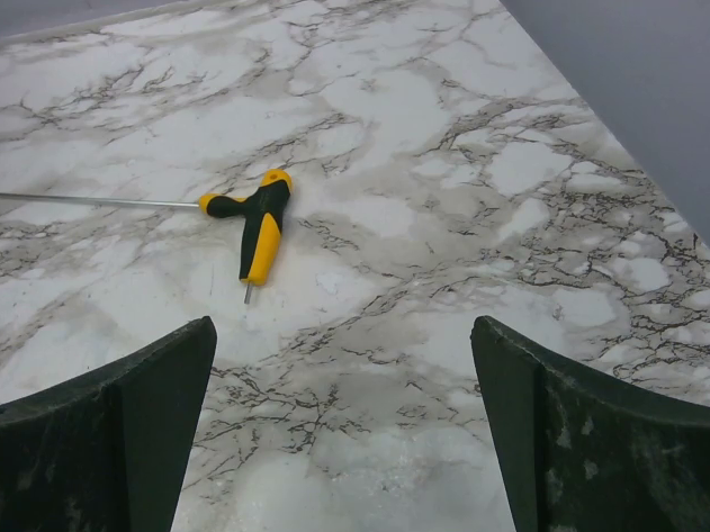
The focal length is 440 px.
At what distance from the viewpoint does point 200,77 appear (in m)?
0.349

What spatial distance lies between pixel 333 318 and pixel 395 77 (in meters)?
0.205

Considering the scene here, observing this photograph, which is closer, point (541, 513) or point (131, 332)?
point (541, 513)

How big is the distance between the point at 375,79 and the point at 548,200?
0.160 m

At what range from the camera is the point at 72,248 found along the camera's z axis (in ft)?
0.883

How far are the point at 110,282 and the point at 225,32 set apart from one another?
0.246 m

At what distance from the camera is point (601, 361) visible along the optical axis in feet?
0.723

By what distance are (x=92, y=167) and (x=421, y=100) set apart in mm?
236

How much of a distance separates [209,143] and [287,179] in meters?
0.079

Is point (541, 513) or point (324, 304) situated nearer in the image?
point (541, 513)

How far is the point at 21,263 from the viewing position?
26.5cm

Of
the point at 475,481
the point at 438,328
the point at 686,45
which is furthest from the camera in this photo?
the point at 686,45

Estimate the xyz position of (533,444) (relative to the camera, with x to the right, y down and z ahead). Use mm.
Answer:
(39, 39, 95)

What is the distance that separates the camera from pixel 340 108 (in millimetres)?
323

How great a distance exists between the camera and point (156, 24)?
1.278 ft

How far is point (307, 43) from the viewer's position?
36.5 cm

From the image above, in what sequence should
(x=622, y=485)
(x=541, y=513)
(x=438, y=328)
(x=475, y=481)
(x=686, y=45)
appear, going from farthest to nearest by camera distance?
1. (x=686, y=45)
2. (x=438, y=328)
3. (x=475, y=481)
4. (x=541, y=513)
5. (x=622, y=485)

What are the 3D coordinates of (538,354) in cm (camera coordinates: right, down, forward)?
(4.4, 2.1, 10.4)

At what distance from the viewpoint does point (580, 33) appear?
0.341 meters

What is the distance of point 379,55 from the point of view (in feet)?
1.156

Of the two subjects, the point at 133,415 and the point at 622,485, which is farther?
the point at 133,415

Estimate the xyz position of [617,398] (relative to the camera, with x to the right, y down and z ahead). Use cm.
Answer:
(4.7, 2.4, 7.7)

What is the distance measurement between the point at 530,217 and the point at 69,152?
31.7cm
